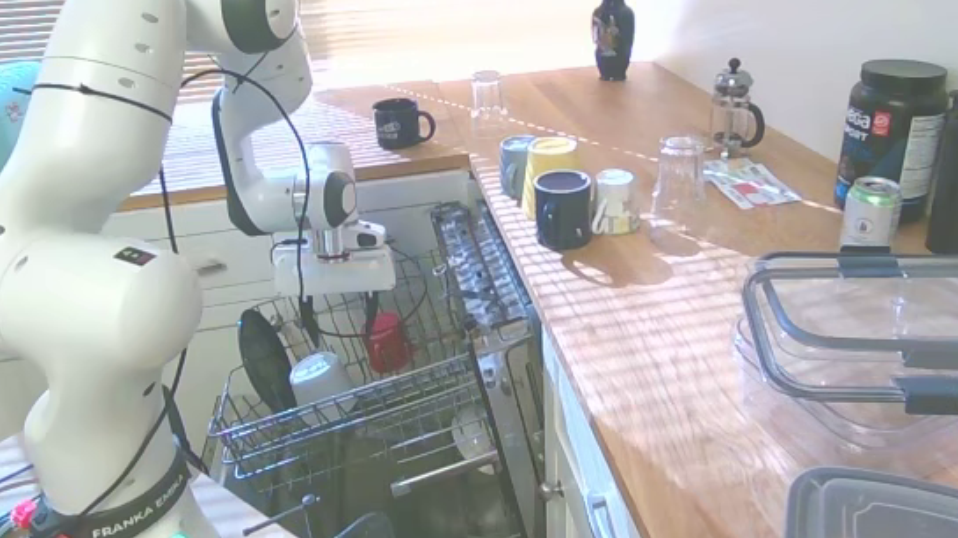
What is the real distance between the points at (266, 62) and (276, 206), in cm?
26.4
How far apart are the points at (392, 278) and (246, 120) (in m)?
0.389
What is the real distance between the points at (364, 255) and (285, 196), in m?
0.192
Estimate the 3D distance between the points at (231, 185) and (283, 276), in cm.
21.7
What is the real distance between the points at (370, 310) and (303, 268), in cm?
13.3
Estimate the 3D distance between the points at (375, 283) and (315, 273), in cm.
10.0
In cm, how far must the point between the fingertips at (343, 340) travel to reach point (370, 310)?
7.6
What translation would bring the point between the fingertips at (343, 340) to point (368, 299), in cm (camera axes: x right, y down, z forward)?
4.6, -7.4, -2.1
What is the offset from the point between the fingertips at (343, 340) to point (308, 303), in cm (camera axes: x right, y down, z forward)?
-5.3, -6.9, -2.7
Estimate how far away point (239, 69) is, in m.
0.822
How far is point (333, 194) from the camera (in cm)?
101.3
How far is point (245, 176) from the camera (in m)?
0.986
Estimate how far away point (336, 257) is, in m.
1.128
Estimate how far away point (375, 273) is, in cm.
115.1
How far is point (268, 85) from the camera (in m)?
0.841
